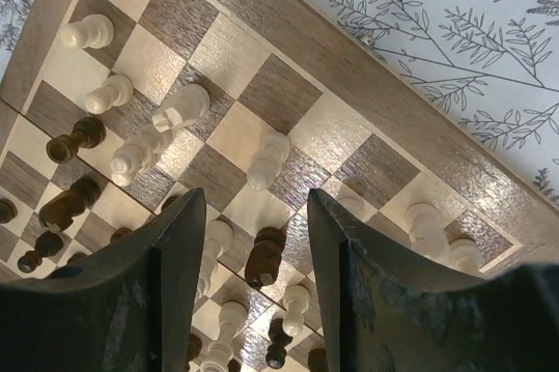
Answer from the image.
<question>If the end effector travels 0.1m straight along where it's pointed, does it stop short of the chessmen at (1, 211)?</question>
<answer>Nope.</answer>
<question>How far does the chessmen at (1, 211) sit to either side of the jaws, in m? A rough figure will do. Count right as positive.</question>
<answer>-0.16</answer>
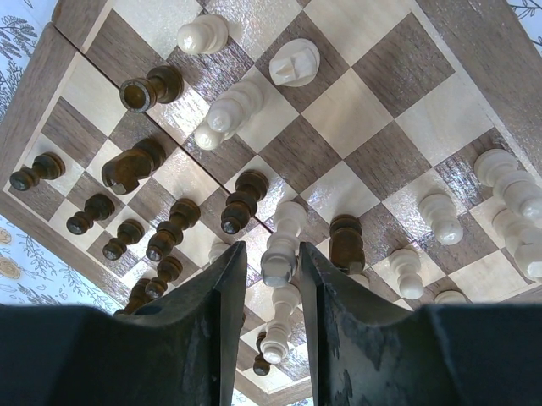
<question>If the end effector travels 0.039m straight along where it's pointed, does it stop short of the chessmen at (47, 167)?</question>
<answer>Yep.</answer>
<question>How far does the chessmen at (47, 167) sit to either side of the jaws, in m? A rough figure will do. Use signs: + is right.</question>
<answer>-0.13</answer>
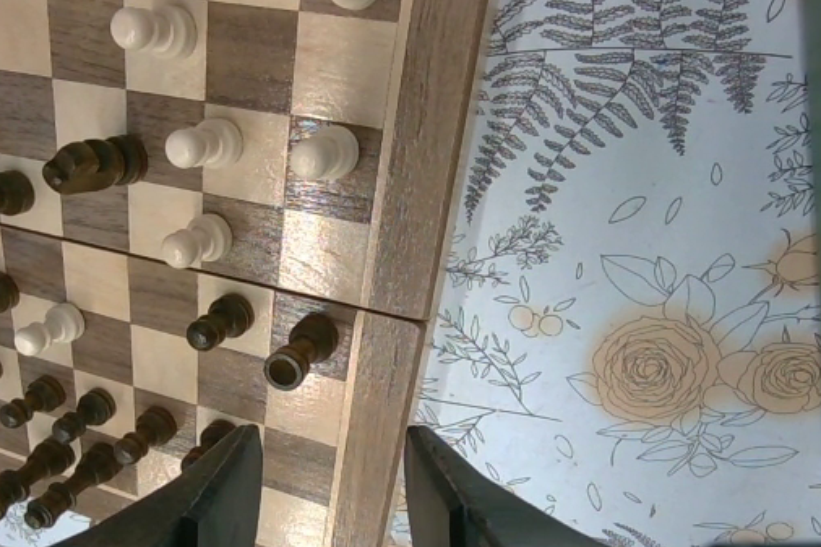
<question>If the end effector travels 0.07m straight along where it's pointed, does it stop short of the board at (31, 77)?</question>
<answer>Yep.</answer>
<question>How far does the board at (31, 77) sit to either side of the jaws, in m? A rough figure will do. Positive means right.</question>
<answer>-0.11</answer>
